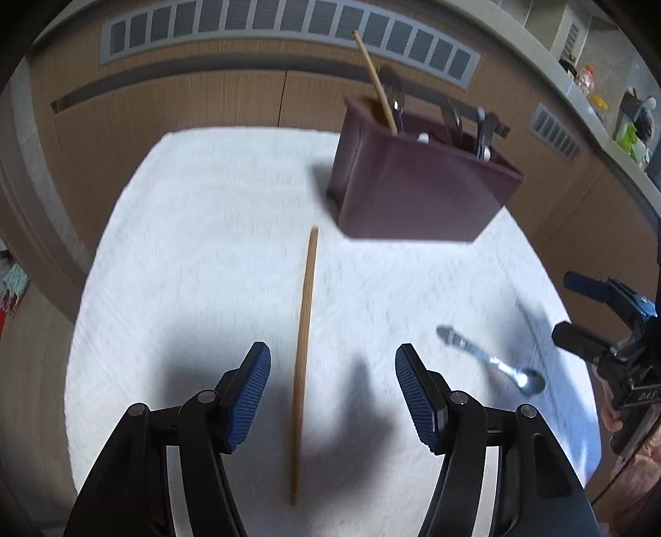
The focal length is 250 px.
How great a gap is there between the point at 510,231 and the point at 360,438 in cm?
36.7

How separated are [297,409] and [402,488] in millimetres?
87

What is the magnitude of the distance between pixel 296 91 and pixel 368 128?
241mm

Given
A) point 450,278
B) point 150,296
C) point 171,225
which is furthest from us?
point 450,278

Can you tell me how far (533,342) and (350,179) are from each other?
0.25m

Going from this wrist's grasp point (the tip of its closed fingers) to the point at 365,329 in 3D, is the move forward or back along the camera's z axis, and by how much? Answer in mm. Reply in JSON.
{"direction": "forward", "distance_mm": 46}

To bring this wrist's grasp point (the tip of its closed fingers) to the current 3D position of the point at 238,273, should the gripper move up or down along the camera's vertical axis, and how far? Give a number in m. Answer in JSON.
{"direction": "up", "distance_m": 0.039}

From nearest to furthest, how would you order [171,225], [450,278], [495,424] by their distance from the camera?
[495,424]
[171,225]
[450,278]

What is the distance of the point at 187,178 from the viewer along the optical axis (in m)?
0.23

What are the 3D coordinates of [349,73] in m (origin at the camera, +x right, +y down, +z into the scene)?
(0.027, -0.303, 0.283)

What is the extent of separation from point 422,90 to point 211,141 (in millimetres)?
333

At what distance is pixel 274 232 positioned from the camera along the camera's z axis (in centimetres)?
20.9

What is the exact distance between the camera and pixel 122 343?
12.5 centimetres

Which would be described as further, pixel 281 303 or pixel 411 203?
pixel 411 203

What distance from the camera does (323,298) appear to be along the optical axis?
183 millimetres

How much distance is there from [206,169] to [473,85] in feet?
1.45

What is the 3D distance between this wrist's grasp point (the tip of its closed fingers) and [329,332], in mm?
39

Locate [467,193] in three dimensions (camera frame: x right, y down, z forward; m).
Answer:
(0.123, -0.078, 0.196)

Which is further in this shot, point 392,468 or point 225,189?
point 225,189

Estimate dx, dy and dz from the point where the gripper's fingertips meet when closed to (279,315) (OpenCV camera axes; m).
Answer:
(-0.034, -0.010, 0.037)

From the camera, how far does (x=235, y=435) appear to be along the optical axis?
0.07 m

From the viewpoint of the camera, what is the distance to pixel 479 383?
168 mm

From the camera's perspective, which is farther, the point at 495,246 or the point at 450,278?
the point at 495,246

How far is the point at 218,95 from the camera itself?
0.27 meters

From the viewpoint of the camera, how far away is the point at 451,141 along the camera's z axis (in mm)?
225

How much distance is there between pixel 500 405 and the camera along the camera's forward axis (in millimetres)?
159

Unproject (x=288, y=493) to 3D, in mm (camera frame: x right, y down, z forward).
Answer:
(-24, 120, 104)
